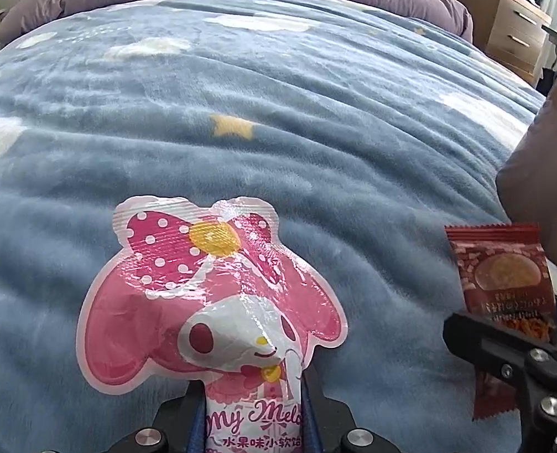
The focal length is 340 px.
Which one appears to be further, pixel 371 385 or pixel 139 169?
pixel 139 169

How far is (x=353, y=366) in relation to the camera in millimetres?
119

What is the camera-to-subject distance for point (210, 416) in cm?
8.4

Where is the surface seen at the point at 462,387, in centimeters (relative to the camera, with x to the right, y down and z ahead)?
(7.9, 6.3, 11.6)

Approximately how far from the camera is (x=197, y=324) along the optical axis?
90mm

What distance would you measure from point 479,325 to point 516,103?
502mm

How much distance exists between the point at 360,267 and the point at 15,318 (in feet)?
0.526

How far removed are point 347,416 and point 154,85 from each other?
290mm

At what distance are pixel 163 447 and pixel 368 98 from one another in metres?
0.298

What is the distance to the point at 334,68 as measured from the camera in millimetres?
336

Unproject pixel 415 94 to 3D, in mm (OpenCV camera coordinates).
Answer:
(143, -143, 321)

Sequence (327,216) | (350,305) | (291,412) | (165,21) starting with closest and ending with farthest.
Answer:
(291,412), (350,305), (327,216), (165,21)

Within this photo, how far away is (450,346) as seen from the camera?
118 mm

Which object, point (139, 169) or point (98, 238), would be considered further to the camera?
point (139, 169)

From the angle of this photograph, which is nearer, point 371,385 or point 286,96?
point 371,385

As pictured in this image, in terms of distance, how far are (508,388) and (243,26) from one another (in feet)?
1.764

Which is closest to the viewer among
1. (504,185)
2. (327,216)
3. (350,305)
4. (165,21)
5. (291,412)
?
(291,412)

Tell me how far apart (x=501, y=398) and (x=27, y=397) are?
0.621ft

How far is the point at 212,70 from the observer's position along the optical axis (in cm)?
29.3

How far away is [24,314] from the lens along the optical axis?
4.59 inches

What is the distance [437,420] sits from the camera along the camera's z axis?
10.6 centimetres

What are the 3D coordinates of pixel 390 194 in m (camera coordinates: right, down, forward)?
(0.066, -0.020, 0.193)

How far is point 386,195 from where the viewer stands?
0.190 meters
